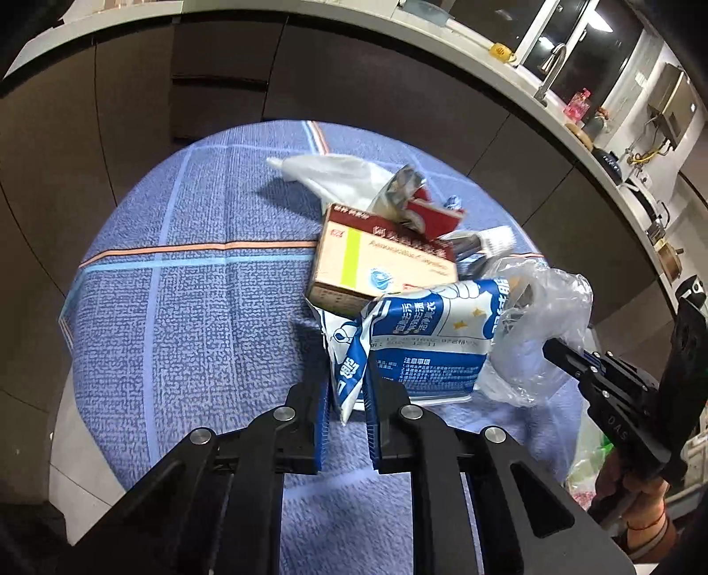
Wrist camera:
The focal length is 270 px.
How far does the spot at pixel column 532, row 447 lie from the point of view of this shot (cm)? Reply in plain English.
The camera's distance to the spot at pixel column 532, row 447 comes out to 17.1 centimetres.

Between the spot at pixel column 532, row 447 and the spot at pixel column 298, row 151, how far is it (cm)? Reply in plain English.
The spot at pixel column 298, row 151 and the spot at pixel column 532, row 447 sit about 40.0 centimetres from each other.

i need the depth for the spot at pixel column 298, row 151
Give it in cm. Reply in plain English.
The camera's distance to the spot at pixel column 298, row 151 comes out to 29.0 centimetres.

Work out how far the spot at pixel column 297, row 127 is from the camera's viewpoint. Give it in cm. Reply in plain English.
From where the picture was taken, the spot at pixel column 297, row 127 is about 32.9 centimetres away.

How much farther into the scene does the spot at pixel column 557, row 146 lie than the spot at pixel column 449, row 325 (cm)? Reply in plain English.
The depth gap between the spot at pixel column 449, row 325 and the farther spot at pixel column 557, row 146 is 46.1 centimetres.

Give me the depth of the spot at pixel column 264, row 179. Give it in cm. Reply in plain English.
From where the picture was taken, the spot at pixel column 264, row 179 is about 24.4 centimetres away.

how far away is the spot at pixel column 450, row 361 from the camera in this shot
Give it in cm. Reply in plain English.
The spot at pixel column 450, row 361 appears at a camera distance of 13.5 centimetres.

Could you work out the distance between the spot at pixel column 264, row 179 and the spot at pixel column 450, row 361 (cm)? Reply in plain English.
Measured in 3D, the distance from the spot at pixel column 264, row 179 to the spot at pixel column 450, row 361 is 23.2 centimetres.

